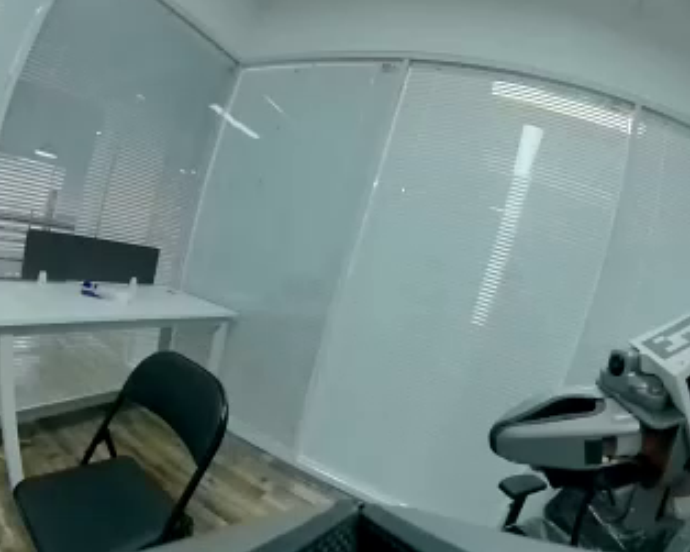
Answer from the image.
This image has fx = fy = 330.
distance the spot at [412, 75] to the chair at [121, 467] (meters): 2.14
